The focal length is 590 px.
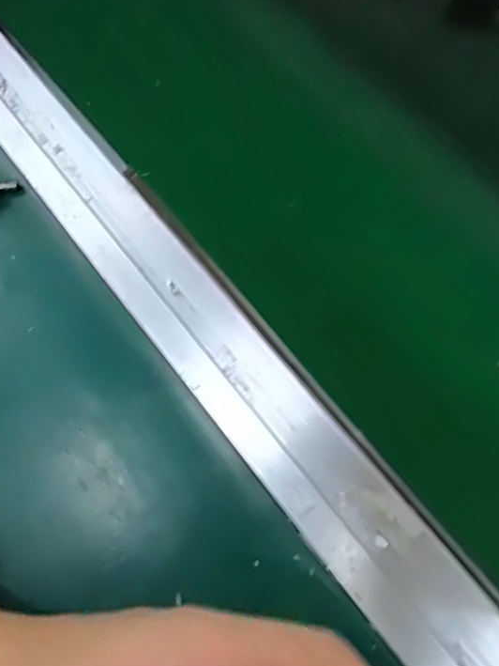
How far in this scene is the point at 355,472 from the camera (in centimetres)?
26.3

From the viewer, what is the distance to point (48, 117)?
30.6 cm

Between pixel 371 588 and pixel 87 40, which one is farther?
pixel 87 40

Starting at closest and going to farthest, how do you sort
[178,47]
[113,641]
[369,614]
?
1. [113,641]
2. [369,614]
3. [178,47]

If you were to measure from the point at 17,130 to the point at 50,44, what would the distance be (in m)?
0.172

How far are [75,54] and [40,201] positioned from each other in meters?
0.217

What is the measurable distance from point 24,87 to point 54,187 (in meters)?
0.075

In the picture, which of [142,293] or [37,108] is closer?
[142,293]

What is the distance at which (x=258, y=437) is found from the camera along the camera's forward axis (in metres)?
0.266

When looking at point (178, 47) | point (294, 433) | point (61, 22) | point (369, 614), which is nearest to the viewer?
point (369, 614)

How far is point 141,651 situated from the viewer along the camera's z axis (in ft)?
0.570

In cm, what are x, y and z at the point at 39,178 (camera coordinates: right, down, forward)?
(-10.8, -8.0, 29.0)

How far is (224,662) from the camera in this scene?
0.175 meters

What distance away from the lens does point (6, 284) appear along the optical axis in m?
0.277

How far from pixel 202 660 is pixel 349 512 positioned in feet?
0.327

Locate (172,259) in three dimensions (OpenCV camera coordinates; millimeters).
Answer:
(-38, -36, 281)

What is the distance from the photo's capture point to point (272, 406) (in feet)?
0.895

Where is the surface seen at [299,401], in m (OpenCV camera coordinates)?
(0.022, 0.031, 0.275)

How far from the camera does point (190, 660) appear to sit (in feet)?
0.569

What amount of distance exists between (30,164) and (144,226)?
72 mm

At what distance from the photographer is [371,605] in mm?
240
